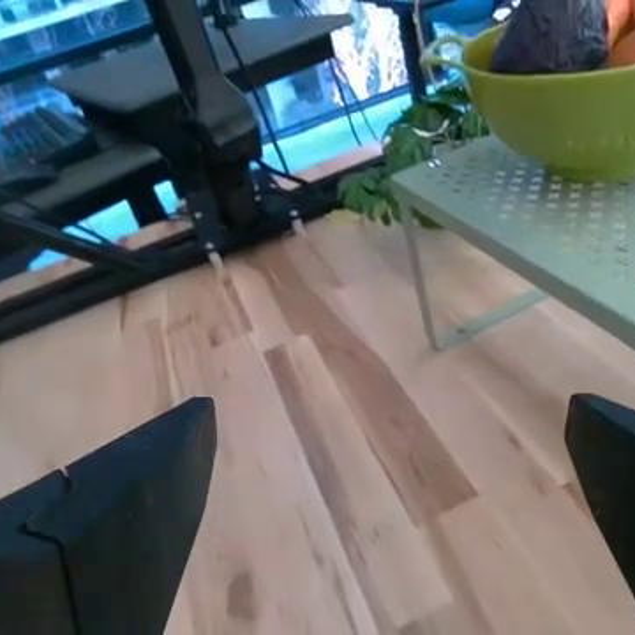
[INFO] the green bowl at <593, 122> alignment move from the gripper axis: Right by 9.9 cm / up by 4.9 cm.
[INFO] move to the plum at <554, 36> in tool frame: Right by 8.2 cm / up by 8.6 cm / forward by 19.2 cm.
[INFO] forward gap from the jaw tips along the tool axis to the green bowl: 17.7 cm.
